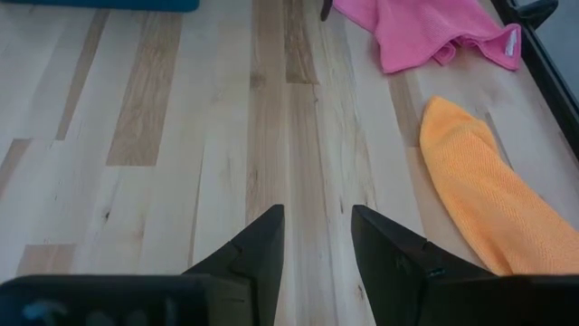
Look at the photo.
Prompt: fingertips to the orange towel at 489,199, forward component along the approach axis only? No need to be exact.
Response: Around 15cm forward.

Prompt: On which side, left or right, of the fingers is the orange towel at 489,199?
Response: Looks like right.

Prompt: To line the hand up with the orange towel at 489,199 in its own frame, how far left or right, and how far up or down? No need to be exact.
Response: Move 18cm right and 7cm down.

